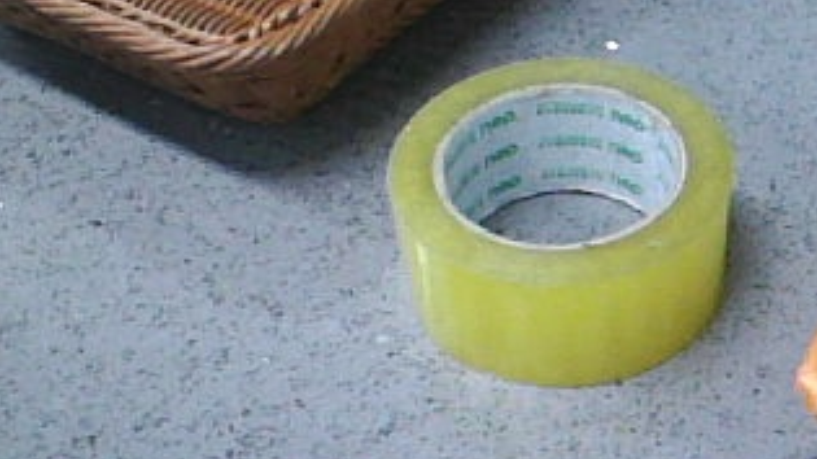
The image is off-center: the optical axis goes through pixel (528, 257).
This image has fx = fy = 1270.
**Question:** Write the position of the tape relative to the camera as x, y, z, in centimeters, using the axes x right, y down, z forward.
**Answer:** (1.9, 1.6, 38.2)

